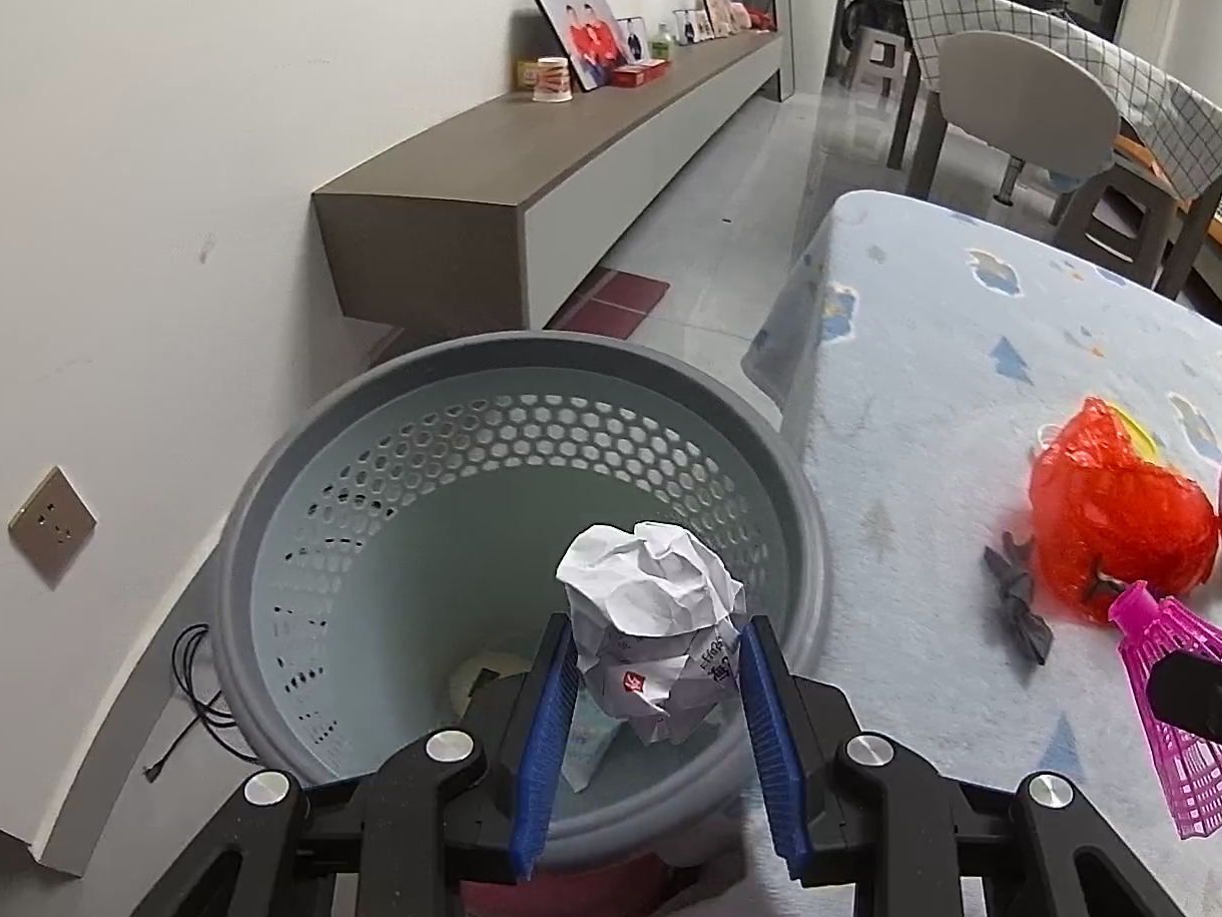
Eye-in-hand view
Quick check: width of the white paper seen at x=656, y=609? 33 mm
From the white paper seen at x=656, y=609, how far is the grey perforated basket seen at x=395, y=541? 291 mm
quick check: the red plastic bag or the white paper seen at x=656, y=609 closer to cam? the white paper
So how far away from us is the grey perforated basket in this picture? 346 mm
